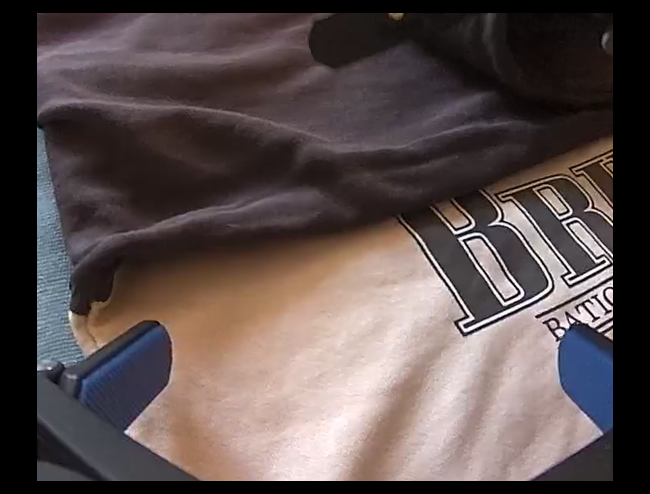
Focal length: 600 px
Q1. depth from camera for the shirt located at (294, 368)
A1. ~17.3 cm.

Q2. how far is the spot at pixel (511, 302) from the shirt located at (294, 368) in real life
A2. ~7.8 cm.

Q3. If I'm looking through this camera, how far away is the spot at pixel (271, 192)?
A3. ~20.1 cm.

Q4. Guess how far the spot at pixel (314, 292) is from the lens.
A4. ~18.9 cm.

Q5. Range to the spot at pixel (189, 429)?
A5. ~15.5 cm.

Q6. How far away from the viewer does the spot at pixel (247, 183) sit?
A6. ~20.1 cm.

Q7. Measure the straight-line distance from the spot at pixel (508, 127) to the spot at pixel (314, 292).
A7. ~11.0 cm.

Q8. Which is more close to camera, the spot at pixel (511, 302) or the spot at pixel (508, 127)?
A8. The spot at pixel (511, 302).

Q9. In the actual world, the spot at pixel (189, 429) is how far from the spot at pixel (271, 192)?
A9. ~8.5 cm.

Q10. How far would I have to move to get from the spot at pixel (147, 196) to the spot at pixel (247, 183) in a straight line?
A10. ~3.4 cm.

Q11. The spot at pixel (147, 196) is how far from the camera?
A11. ~19.4 cm.

